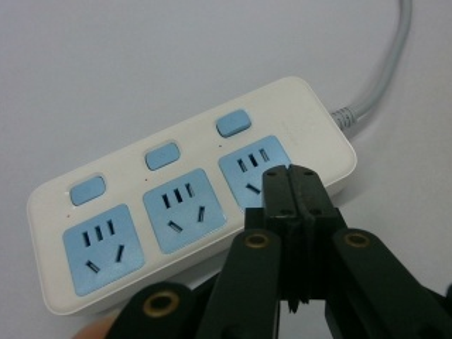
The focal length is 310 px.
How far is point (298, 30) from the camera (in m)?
0.236
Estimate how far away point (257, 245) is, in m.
0.073
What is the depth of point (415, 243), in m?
0.172
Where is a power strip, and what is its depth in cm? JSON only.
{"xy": [139, 215], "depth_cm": 15.3}
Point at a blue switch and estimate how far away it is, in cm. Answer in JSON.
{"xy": [232, 123], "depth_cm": 16.8}
